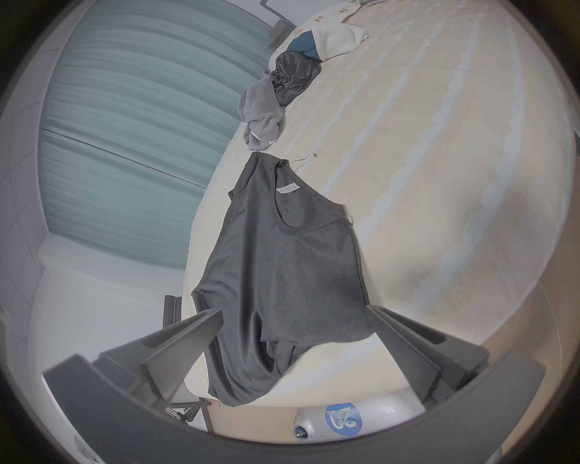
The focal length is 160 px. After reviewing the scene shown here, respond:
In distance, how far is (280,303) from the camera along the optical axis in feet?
0.609

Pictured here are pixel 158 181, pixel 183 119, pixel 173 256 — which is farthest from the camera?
pixel 173 256

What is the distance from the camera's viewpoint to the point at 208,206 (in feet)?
2.818

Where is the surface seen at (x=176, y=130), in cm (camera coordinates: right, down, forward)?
(-102.6, -92.0, 106.4)

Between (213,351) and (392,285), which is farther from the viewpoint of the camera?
(213,351)

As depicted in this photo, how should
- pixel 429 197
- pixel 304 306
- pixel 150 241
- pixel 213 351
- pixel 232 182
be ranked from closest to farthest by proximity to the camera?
pixel 429 197
pixel 304 306
pixel 213 351
pixel 232 182
pixel 150 241

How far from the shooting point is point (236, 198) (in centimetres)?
40.5

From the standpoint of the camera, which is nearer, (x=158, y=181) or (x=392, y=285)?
(x=392, y=285)

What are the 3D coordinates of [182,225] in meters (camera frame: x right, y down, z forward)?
(-1.357, -0.085, 1.743)

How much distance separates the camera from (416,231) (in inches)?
4.04

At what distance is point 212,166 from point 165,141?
52.9 cm

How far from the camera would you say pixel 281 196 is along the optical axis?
0.256 m

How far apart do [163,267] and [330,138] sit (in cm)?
293.0

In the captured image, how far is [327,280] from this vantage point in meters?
0.152

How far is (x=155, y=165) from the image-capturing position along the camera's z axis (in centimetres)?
117.6

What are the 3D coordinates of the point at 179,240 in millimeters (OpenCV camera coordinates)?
(-1510, 110, 1871)

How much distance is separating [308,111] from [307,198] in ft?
0.718

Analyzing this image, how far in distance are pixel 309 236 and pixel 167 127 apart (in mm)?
1678

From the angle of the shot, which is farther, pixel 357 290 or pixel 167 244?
pixel 167 244

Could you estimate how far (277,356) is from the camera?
164 millimetres

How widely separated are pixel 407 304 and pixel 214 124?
5.513ft

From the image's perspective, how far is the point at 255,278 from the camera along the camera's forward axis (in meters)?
0.253

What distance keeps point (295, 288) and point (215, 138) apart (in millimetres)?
1599
